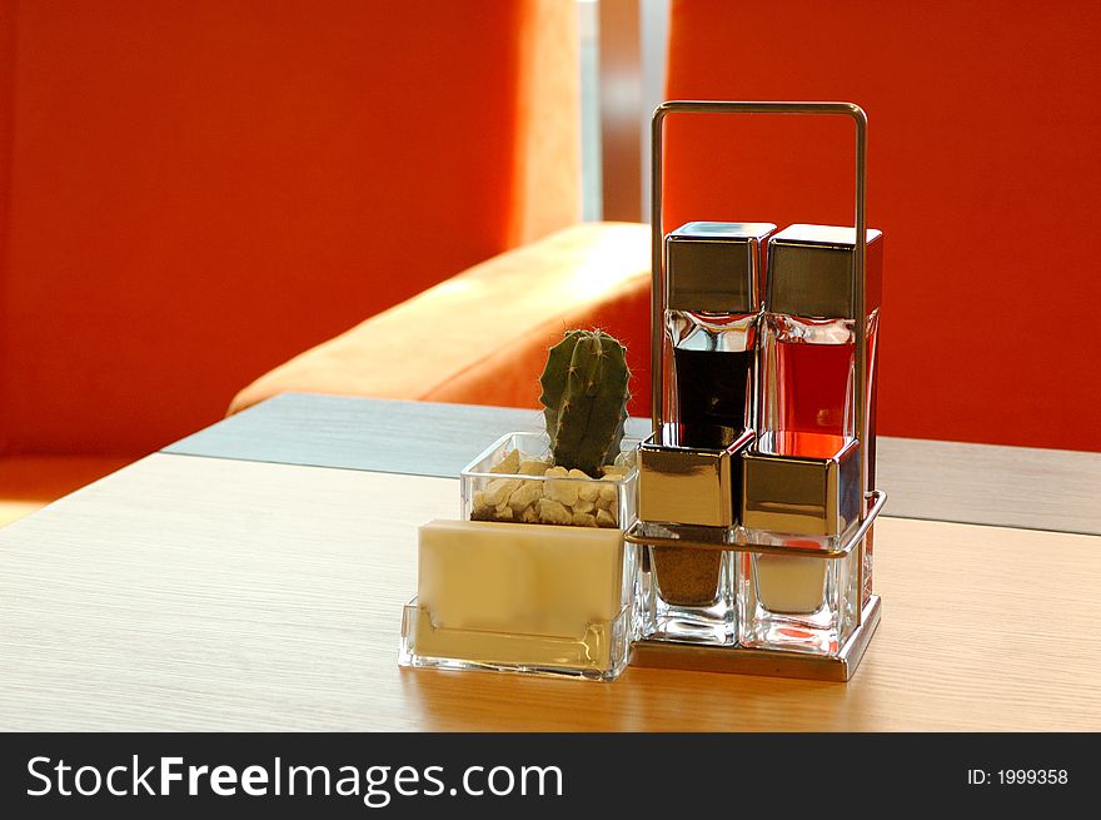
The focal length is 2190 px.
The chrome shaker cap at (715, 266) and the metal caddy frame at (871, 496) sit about 5.3 inches from each other.
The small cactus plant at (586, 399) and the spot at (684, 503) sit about 2.9 inches from each other.
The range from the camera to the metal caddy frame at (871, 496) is 37.0 inches.
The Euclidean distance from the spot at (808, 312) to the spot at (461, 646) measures 7.9 inches.
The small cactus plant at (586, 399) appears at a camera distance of 36.5 inches.
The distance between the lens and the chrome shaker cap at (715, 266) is 34.6 inches.
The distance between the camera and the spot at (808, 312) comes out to 34.5 inches.
